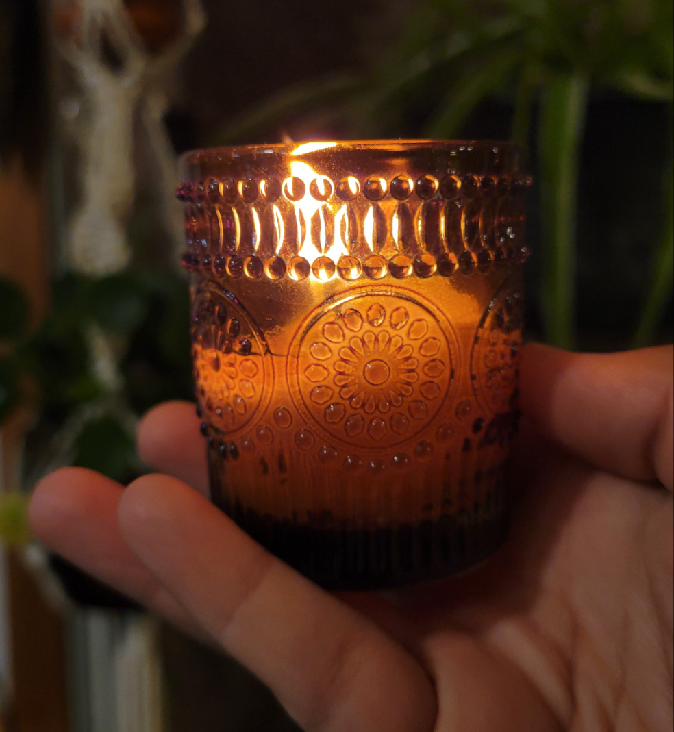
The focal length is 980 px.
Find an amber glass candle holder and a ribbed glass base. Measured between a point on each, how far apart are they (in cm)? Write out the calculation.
Amber glass candle holder: pixel (357, 349), depth ≈ 18.3 cm
Ribbed glass base: pixel (378, 543), depth ≈ 19.3 cm
Difference in the image plane ≈ 3.8 cm
Depth difference = 19.3 - 18.3 = 1.0 cm
Total distance = √(difference in the image plane² + depth difference²) = √(3.8² + 1.0²) = 3.9 cm
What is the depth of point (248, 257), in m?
0.18
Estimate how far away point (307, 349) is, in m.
0.18
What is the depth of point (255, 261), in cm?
18.3
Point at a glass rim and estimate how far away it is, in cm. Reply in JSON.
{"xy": [348, 146], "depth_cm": 17.4}
